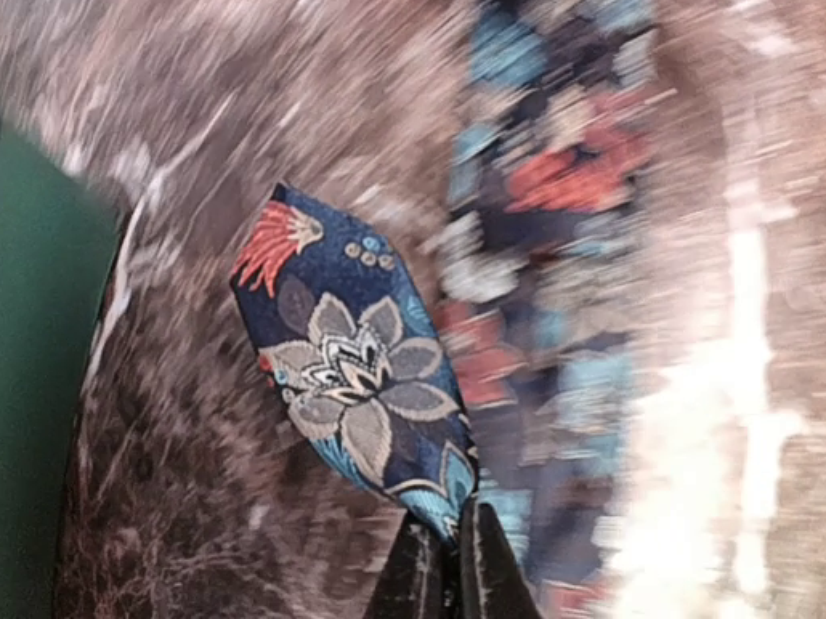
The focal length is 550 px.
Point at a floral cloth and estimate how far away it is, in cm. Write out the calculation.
Pixel: (340, 329)
Edge pixels: (284, 404), (435, 333)
Apparent span = √((435 - 284)² + (404 - 333)²) = 167 px
Actual span ≈ 3.0 cm
Depth = focal length × actual span / apparent span = 550 × 3.0 / 167 = 9.9 cm
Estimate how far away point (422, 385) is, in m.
0.093
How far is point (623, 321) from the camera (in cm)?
16.6
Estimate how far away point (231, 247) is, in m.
0.180
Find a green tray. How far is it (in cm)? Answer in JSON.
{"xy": [26, 242], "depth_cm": 12.6}
